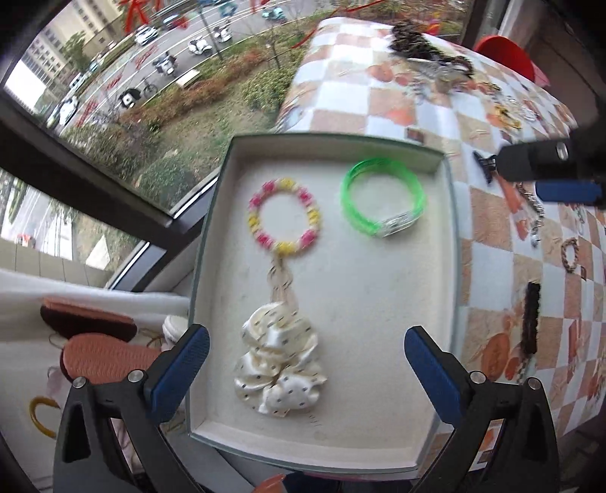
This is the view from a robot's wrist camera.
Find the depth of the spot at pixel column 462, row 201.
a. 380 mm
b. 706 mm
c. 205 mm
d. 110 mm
c.

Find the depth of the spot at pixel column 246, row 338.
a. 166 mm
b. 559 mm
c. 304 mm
a.

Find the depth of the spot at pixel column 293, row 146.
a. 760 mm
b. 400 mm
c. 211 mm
c.

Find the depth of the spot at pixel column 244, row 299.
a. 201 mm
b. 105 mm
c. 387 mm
a.

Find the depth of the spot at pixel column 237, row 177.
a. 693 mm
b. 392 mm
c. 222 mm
c.

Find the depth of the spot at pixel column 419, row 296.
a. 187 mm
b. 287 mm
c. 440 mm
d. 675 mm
a.

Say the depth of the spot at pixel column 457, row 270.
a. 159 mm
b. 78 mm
a.

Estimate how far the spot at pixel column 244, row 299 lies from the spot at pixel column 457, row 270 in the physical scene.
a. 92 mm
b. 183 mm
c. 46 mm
b.

